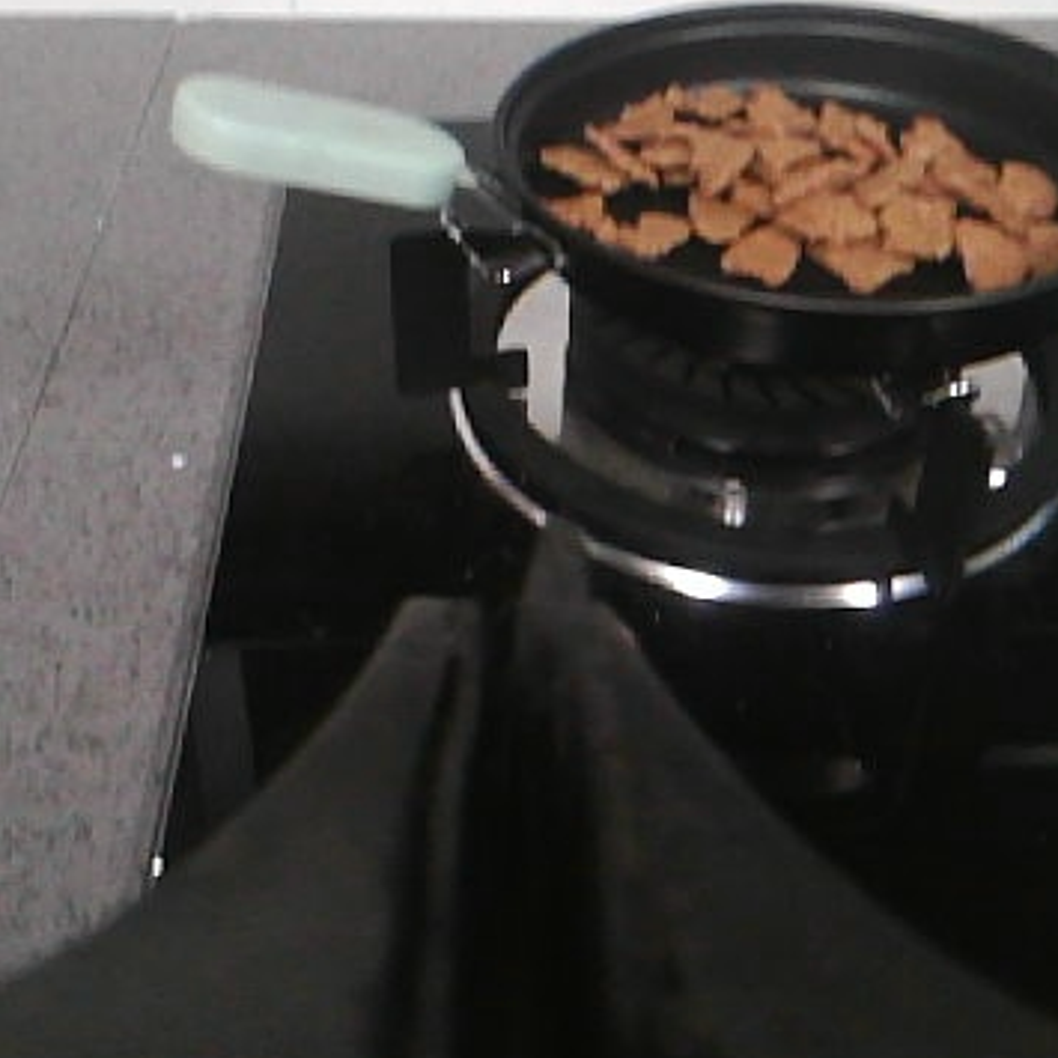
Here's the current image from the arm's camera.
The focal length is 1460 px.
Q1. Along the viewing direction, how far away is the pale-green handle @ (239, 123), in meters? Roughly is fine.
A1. 0.31 m

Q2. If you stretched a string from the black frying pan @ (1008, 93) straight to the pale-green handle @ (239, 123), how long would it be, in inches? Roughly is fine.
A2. 9 in

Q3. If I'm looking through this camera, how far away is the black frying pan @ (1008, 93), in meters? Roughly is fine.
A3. 0.41 m

